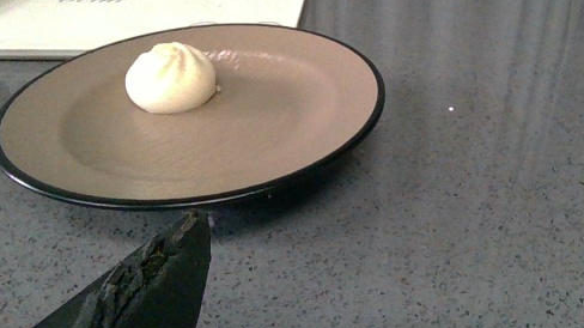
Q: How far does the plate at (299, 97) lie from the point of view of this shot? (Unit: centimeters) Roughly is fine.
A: 33 cm
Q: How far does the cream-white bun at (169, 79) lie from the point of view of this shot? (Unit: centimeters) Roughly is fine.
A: 30 cm
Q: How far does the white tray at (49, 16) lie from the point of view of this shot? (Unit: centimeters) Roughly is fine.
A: 56 cm
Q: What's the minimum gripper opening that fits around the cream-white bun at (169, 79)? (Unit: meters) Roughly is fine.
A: 0.06 m
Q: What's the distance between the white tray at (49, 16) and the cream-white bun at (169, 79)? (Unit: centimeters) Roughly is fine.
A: 36 cm
